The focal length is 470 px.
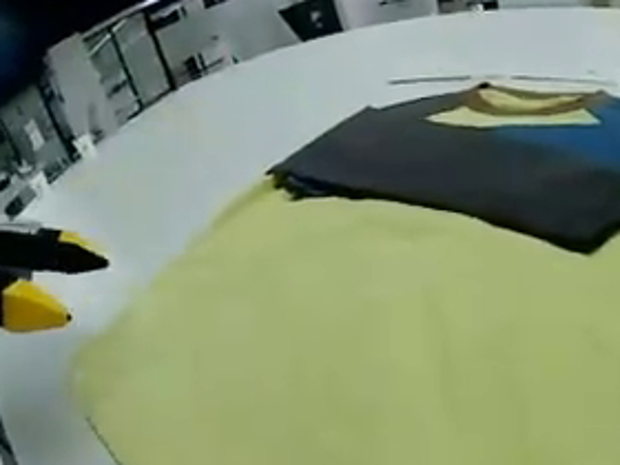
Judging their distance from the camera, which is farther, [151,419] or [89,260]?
[89,260]

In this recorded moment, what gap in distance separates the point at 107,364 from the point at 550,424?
28.6 centimetres

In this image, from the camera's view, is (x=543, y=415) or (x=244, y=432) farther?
(x=244, y=432)

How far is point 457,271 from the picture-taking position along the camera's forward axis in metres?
0.22

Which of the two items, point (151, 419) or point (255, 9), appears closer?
point (151, 419)

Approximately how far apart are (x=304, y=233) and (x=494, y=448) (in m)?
0.20

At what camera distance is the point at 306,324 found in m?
0.23

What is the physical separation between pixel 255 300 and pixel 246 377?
0.199ft

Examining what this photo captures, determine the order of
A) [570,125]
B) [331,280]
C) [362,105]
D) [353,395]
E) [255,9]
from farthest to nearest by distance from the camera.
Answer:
1. [255,9]
2. [362,105]
3. [570,125]
4. [331,280]
5. [353,395]

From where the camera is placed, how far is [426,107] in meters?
0.45

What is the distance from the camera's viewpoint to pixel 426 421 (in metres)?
0.16

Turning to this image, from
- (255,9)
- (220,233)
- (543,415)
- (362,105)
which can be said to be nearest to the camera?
(543,415)

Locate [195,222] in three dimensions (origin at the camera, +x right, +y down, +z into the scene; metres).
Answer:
(-0.108, -0.014, 0.431)

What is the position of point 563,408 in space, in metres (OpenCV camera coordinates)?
(0.087, 0.060, 0.136)

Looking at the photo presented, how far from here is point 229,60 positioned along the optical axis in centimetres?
315.8

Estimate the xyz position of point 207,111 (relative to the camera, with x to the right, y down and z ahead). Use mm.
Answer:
(-238, -268, 989)

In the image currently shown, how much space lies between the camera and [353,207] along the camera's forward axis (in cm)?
32.0

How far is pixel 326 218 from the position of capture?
0.32 metres

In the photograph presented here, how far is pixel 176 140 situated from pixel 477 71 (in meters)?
0.56

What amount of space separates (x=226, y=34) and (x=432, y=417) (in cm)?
333.0

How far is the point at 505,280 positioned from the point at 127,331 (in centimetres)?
26.3

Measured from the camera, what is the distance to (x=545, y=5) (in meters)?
1.84

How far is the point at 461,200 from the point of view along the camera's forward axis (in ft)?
0.89
